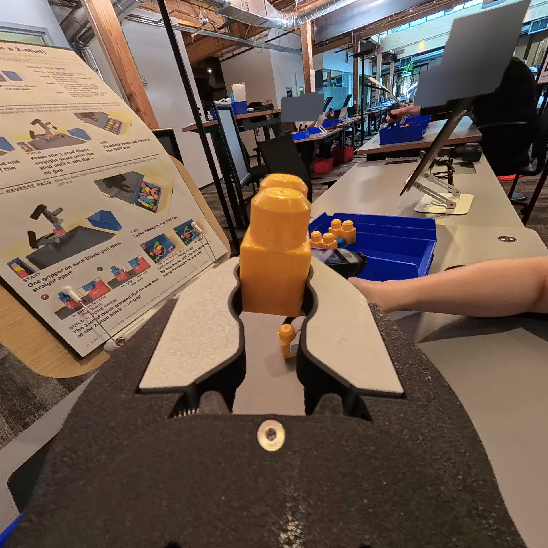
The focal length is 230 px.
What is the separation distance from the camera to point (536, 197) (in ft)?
4.979

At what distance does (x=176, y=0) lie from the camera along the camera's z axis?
3.993m

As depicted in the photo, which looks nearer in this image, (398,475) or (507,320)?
(398,475)

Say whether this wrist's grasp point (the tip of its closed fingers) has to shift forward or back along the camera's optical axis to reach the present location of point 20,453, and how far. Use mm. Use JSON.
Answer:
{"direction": "forward", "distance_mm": 201}

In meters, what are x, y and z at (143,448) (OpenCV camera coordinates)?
(-0.027, 0.036, 0.047)

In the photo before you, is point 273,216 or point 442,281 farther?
point 442,281

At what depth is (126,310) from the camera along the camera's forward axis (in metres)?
0.328

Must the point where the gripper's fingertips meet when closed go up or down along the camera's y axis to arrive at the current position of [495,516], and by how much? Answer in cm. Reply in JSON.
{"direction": "down", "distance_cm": 5.3}

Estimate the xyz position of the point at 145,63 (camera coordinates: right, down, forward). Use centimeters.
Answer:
(-229.9, -378.0, 412.9)

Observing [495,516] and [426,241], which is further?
[426,241]

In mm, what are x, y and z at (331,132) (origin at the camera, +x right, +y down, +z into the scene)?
(1007, -2469, 4006)

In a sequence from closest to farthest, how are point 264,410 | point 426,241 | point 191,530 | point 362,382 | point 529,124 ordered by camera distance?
point 191,530 < point 362,382 < point 264,410 < point 426,241 < point 529,124

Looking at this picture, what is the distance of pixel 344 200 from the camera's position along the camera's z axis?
3.739 feet

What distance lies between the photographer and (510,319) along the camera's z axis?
1.289 feet

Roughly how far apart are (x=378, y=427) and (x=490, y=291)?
1.378 feet

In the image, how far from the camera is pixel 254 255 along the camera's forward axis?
102mm

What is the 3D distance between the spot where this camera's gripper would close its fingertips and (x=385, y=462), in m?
0.111

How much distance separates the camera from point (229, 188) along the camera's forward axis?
267.2 centimetres

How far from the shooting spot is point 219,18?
14.872 feet

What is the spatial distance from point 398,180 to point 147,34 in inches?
217.13

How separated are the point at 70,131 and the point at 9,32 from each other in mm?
4132

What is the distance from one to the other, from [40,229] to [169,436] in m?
0.357

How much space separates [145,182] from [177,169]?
73 mm

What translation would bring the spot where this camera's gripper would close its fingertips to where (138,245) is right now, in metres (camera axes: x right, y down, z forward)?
(-0.209, -0.036, 0.211)

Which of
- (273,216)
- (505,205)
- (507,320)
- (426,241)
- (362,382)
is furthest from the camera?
(505,205)

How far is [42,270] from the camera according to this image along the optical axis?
0.274m

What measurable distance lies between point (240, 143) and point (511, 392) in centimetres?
117.7
